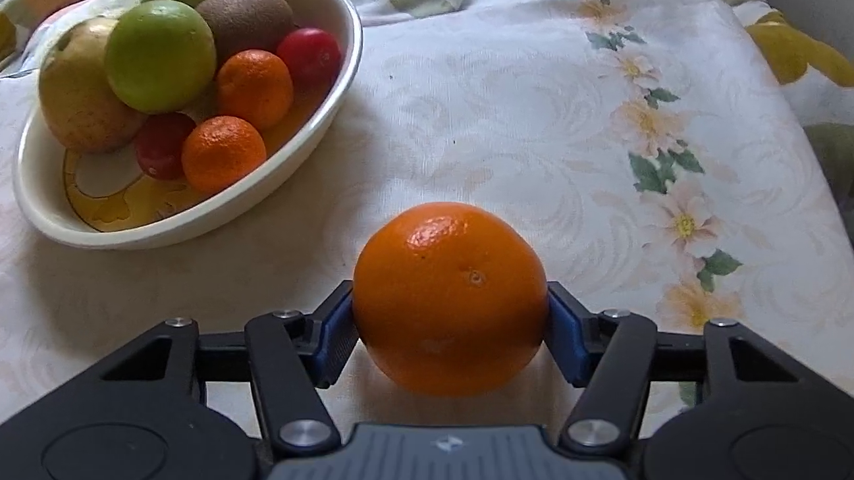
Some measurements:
**Question:** Compared to the mandarin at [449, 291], is the tomato at [160, 139] more to the left or to the right in this photo?
**Answer:** left

**Question:** Along the camera's depth axis, is the mandarin closer or farther than the tomato at [160, 139]?
**Answer:** closer

**Question:** Suppose the fingers open to 2 cm. Is the mandarin too wide to slip between them?
**Answer:** yes

**Question:** With respect to the image's vertical axis, is the tomato at [160, 139] displaced down or up from the mandarin?
**Answer:** up

